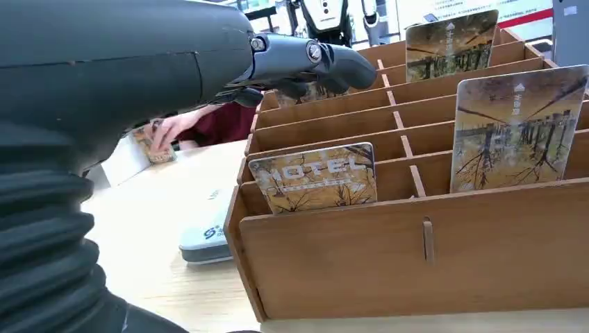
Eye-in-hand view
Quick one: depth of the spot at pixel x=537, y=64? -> 18.2 cm.
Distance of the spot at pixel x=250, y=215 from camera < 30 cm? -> Yes.
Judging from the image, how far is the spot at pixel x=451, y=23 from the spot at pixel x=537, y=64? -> 6.2 cm.
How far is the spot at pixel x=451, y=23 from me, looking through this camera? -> 17.5 cm.
